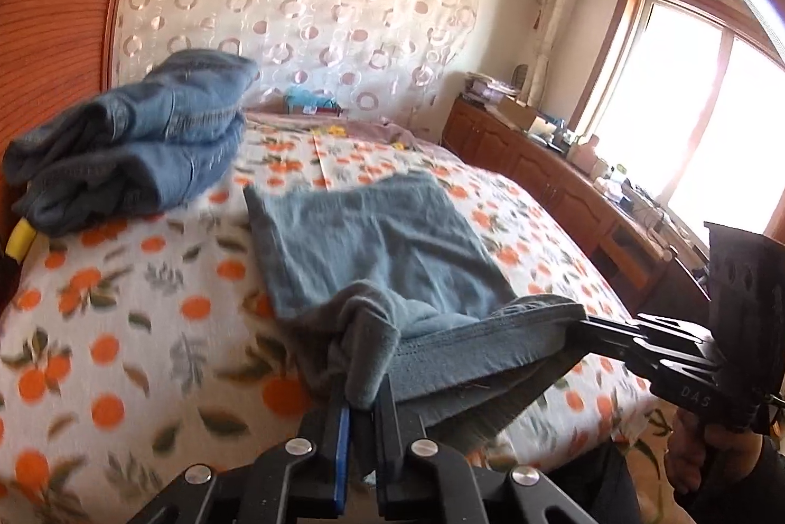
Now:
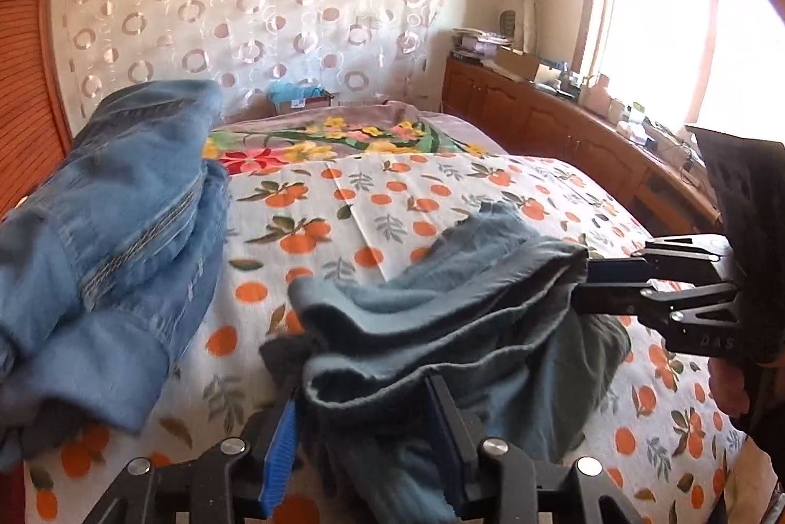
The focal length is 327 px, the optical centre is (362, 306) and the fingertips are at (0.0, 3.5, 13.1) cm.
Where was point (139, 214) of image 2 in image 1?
[205, 106]
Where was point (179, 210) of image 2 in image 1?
[222, 116]
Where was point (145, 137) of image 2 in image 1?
[212, 75]
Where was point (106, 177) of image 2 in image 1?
[190, 85]
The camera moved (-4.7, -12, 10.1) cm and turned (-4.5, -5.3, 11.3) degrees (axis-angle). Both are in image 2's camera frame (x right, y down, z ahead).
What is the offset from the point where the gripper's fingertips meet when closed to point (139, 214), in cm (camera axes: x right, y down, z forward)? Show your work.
Match in image 1: (205, 106)
Lens distortion: too large to triangulate
Estimated depth: about 11.9 cm
Right of the camera: about -10.1 cm
Down from the camera: about -4.1 cm
From the fingertips = (right, down, depth) - fingertips = (-10.1, -4.1, 11.9) - (0.0, 3.5, 13.1) = (-10.1, -7.6, -1.2) cm
If I closed now, would that point be between the fingertips? no
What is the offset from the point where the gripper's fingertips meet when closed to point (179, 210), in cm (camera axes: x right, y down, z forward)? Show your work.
Match in image 1: (222, 116)
Lens distortion: too large to triangulate
Estimated depth: about 14.6 cm
Right of the camera: about -9.6 cm
Down from the camera: about -5.0 cm
From the fingertips = (right, down, depth) - fingertips = (-9.6, -5.0, 14.6) - (0.0, 3.5, 13.1) = (-9.6, -8.5, 1.5) cm
If I closed now, would that point be between the fingertips? no
